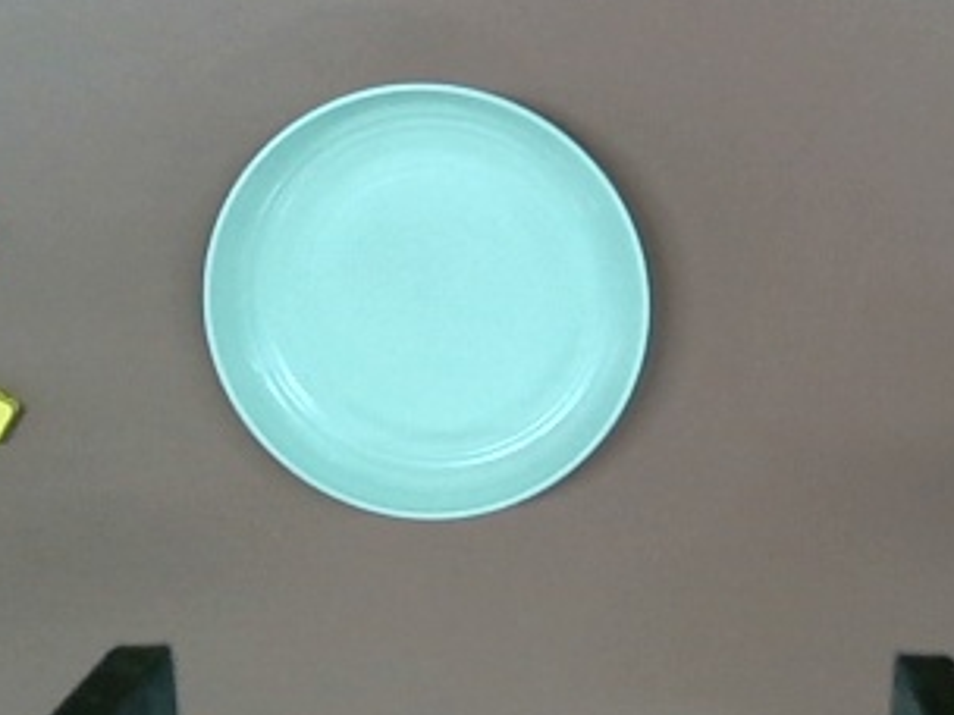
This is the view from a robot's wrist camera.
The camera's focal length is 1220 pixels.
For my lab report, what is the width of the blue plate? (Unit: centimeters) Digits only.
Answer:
19.8
